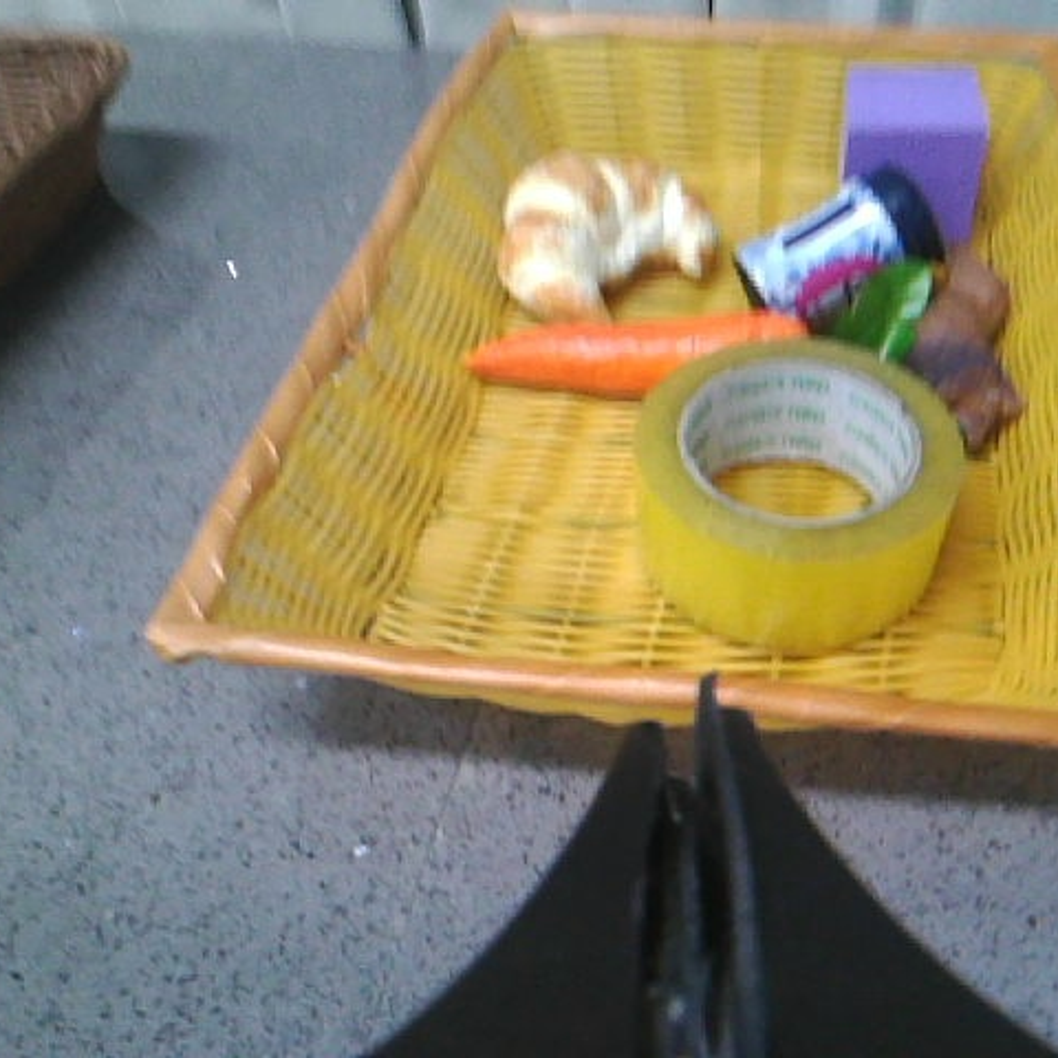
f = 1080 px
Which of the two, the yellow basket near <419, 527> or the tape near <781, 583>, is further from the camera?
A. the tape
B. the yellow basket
B
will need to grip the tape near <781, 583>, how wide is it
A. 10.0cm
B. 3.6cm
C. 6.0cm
A
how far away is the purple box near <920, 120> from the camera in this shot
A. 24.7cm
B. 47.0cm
B
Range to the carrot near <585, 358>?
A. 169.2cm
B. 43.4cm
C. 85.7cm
B
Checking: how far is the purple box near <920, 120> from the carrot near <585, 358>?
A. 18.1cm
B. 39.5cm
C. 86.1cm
A
